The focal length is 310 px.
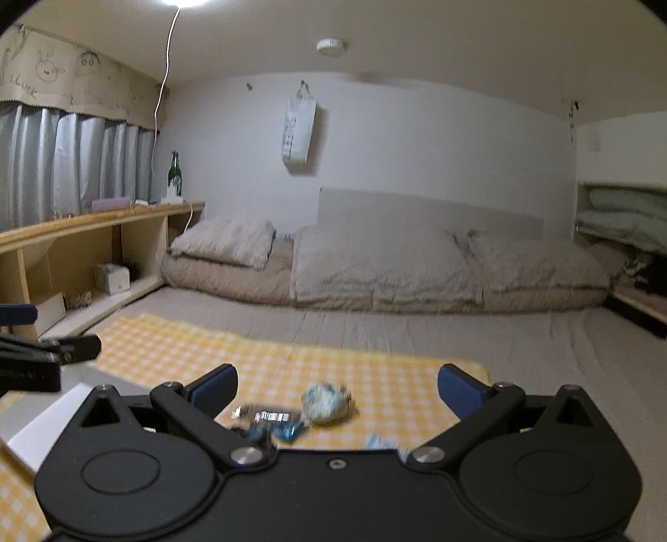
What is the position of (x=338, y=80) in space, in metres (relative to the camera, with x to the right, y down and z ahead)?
(-0.007, -0.953, 1.184)

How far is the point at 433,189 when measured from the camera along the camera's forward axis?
1.330 meters

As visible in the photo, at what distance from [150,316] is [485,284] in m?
1.161

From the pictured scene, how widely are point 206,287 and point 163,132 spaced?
0.931 m

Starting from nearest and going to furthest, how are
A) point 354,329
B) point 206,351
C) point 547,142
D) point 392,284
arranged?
1. point 206,351
2. point 354,329
3. point 392,284
4. point 547,142

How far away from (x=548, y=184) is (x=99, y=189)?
6.942 ft

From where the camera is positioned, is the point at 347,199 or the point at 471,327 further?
the point at 347,199

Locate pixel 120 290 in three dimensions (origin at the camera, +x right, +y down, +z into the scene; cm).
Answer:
(-75.8, 0.2, 87.7)

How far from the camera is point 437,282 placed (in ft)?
3.529

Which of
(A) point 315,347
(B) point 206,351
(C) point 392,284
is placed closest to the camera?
(B) point 206,351

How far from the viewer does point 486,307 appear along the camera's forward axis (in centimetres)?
106.2

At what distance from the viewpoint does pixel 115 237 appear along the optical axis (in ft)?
3.356

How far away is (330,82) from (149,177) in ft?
3.281

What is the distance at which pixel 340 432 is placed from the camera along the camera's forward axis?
1.606ft

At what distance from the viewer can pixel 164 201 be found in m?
1.142

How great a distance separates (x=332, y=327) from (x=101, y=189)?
3.639ft

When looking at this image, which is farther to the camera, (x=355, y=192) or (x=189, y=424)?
(x=355, y=192)

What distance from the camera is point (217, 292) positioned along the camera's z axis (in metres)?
1.049

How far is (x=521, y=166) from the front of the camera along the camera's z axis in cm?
127.2

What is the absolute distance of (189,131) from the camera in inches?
49.61

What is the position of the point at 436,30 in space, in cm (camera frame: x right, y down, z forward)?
(32.3, -86.9, 73.1)

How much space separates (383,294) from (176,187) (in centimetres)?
101.3

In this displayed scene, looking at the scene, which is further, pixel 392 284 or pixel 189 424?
pixel 392 284
